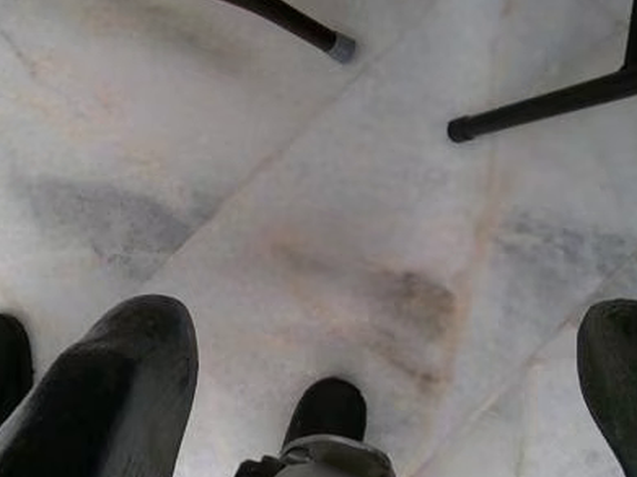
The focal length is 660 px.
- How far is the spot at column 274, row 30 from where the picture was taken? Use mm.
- Along the camera's viewing axis, the spot at column 274, row 30 is 689 mm out.
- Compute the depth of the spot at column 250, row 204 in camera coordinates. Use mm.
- The distance between the lens and the spot at column 250, row 204 is 662 mm.
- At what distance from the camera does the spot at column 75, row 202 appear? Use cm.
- From the viewpoint of this photo, the spot at column 75, row 202 is 66.8 cm away.
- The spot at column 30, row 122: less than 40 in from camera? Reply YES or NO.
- YES
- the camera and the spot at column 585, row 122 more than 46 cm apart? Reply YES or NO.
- YES
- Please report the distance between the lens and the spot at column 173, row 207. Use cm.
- The spot at column 173, row 207 lies at roughly 66.4 cm from the camera.
